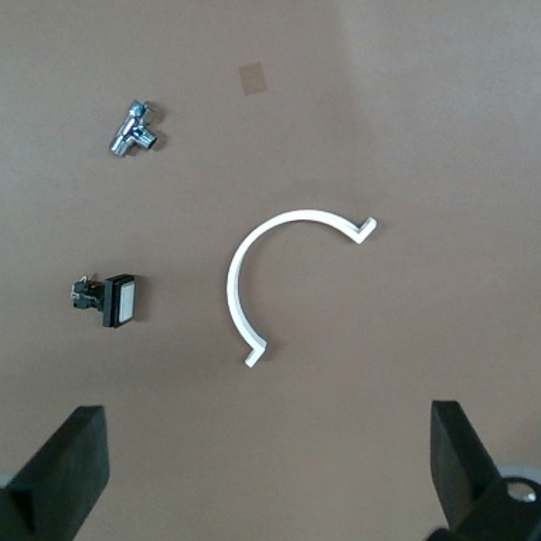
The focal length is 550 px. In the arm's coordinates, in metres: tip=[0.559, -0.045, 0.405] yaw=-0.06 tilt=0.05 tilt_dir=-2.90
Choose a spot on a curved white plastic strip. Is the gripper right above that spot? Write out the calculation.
Curved white plastic strip: pixel (296, 215)
Where the gripper would land: (314, 226)
Gap right in the image ~ -0.018 m
Gap up in the image ~ 0.012 m
Image right, in the arm's axes = (cos(yaw), sin(yaw)) = (cos(-0.06), sin(-0.06)) = (0.998, -0.060)
Image up, in the arm's axes = (-sin(yaw), cos(yaw)) = (0.060, 0.998)
Move = gap right * image right + gap up * image up = -0.018 * (0.998, -0.060) + 0.012 * (0.060, 0.998) = (-0.017, 0.013) m
Target = tip + move = (0.559, -0.045) + (-0.017, 0.013) = (0.542, -0.032) m
Length of the move = sqrt((-0.017)**2 + 0.013**2) = 0.021 m
Lined up (within 0.02 m)? 0.021 >= 0.02, so no
